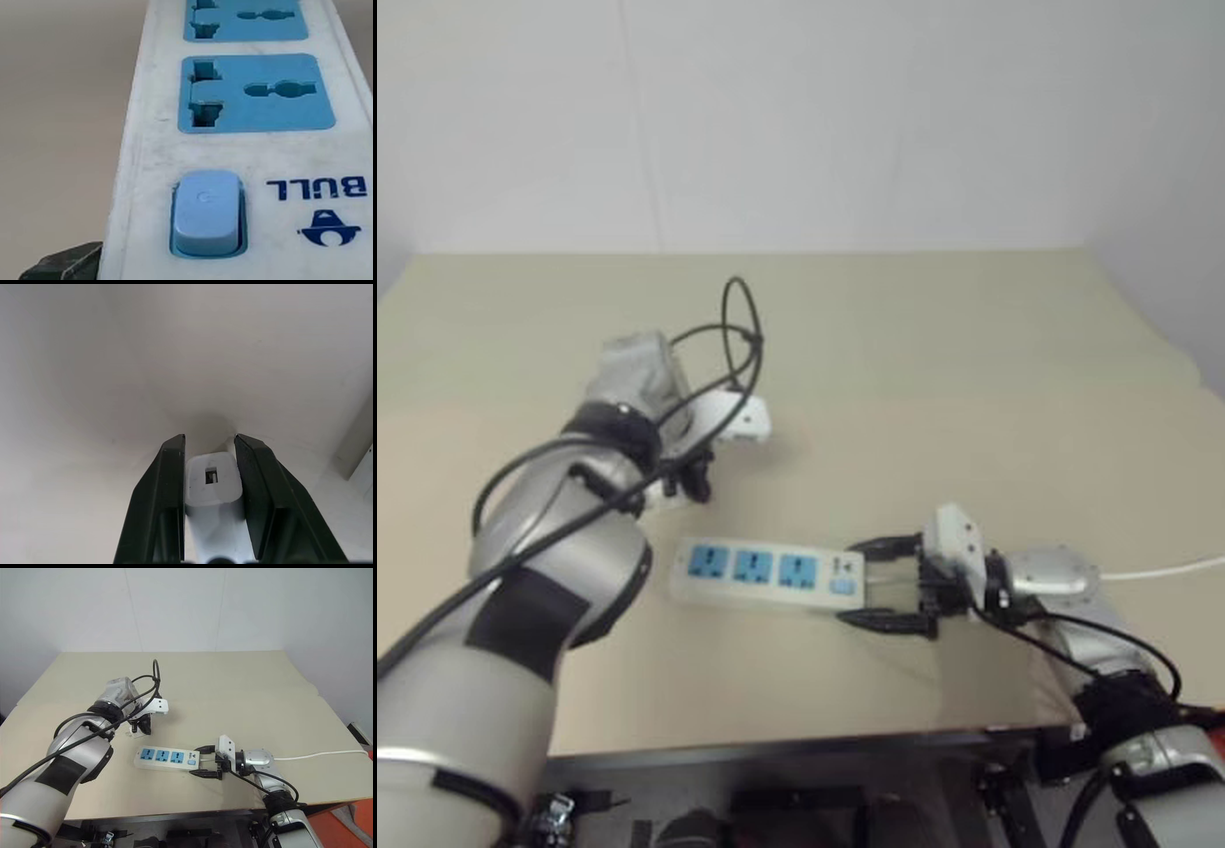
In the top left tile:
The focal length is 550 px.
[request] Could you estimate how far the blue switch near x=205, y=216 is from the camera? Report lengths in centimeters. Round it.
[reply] around 8 cm
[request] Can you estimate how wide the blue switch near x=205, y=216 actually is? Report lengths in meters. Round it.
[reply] around 0.01 m
